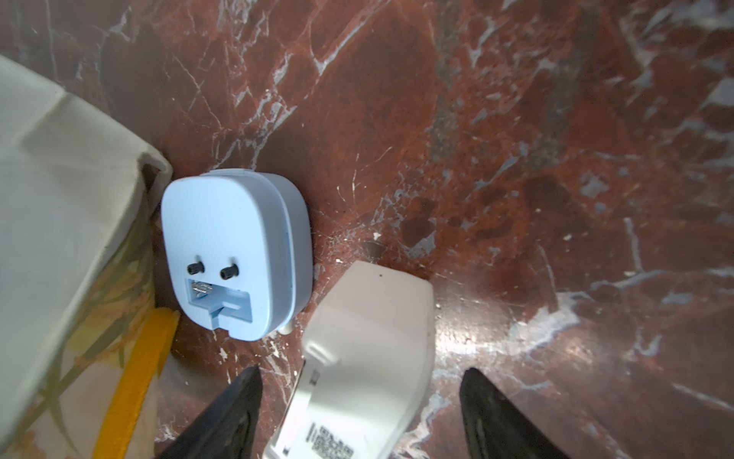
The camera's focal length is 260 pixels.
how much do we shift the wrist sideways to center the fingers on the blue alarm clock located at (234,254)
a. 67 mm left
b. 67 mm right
a
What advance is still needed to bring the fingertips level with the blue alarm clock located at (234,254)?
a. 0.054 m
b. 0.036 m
a
